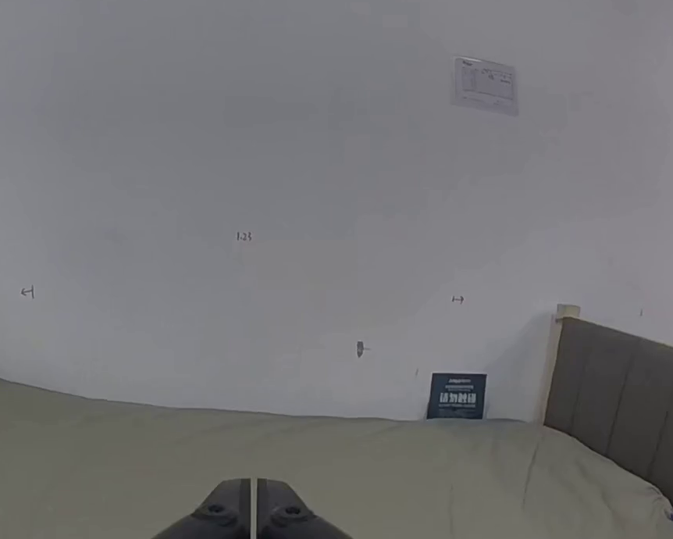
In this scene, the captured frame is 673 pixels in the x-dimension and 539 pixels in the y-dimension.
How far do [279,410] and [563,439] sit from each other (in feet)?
2.517

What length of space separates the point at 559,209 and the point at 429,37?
634 mm

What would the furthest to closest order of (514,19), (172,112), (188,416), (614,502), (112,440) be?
(514,19)
(172,112)
(188,416)
(112,440)
(614,502)

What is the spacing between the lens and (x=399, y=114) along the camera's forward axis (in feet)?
3.899

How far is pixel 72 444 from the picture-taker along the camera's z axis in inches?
29.26

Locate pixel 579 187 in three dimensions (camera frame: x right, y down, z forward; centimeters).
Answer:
(77.4, -26.0, 127.5)

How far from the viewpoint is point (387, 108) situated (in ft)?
3.882

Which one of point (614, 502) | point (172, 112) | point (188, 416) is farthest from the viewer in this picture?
point (172, 112)

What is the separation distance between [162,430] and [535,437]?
930mm

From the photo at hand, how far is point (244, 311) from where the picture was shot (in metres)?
1.155

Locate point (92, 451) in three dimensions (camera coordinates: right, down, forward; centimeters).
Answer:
(-47.4, 36.3, 73.7)

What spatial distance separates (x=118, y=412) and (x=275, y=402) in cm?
42.7

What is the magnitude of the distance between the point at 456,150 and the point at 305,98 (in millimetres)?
442

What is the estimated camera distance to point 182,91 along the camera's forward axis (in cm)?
110.5

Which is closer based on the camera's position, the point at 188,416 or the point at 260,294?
the point at 188,416

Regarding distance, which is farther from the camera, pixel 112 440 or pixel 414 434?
pixel 414 434

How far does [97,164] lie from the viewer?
1.082 metres

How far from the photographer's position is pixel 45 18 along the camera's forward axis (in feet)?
3.368

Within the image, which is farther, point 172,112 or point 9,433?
point 172,112

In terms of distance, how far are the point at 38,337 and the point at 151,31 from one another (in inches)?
37.58

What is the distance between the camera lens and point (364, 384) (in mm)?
1208

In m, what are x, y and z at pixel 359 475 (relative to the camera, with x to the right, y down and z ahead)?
(0.056, 0.402, 0.816)

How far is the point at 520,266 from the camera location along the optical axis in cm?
125.6
